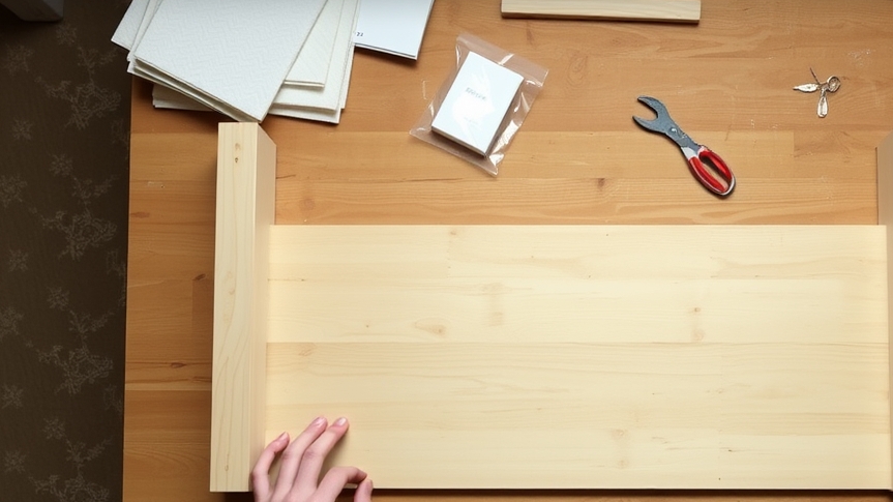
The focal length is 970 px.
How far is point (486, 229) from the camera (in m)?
0.943
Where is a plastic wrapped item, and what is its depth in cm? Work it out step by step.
Location: (480, 104)
Edges: (449, 152), (513, 53)
Apparent span = √((513 - 449)² + (152 - 53)²) = 118 px
Physical span ≈ 11.8 cm
Depth = focal length · physical span / apparent span = 970 · 11.8 / 118 = 97.0 cm
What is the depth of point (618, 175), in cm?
97.5
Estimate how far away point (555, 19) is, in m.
0.994
